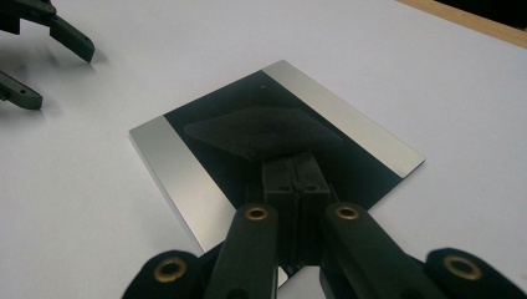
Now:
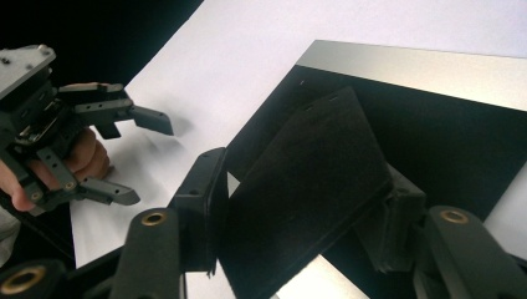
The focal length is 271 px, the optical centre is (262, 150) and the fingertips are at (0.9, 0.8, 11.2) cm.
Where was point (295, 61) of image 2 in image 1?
[261, 67]
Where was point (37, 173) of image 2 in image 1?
out of view
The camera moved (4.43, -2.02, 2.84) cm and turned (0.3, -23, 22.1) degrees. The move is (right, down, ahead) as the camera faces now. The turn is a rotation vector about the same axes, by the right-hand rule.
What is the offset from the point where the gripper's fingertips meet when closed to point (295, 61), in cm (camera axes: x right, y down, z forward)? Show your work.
Same point in image 1: (261, 67)
Lens distortion: small
With the camera's turn undone = (261, 67) rotated by (-0.3, 23, -22.1) degrees = (338, 49)
Shift in x = 338 - 295 = 43 px
Pixels from centre = 338 - 262 = 76 px
Depth = (focal length * move right - pixels from centre * move ahead) / shift = (271 * 4.43 - 76 * 2.84) / 43 = (1200.53 - 215.84) / 43 = 984.69 / 43 = 22.9 cm
Right of the camera = (x - centre x) * depth / focal length = (295 - 262) * 22.9 / 271 = 2.8 cm
Down from the camera = (y - centre y) * depth / focal length = (61 - 150) * 22.9 / 271 = -7.5 cm
Offset = (right, down, depth) - fingertips = (2.8, -7.5, 22.9) - (0.9, 0.8, 11.2) = (1.9, -8.3, 11.7) cm
Would the fingertips close on that exact spot? no
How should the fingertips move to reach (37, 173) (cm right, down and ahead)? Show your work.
Same point in image 1: out of view, so can't triangulate
Depth ≈ 22.1 cm
Right of the camera ≈ -18.5 cm
Down from the camera ≈ 1.9 cm
Offset = (right, down, depth) - fingertips = (-18.5, 1.9, 22.1) - (0.9, 0.8, 11.2) = (-19.4, 1.1, 10.9) cm
Would the fingertips close on that exact spot? no
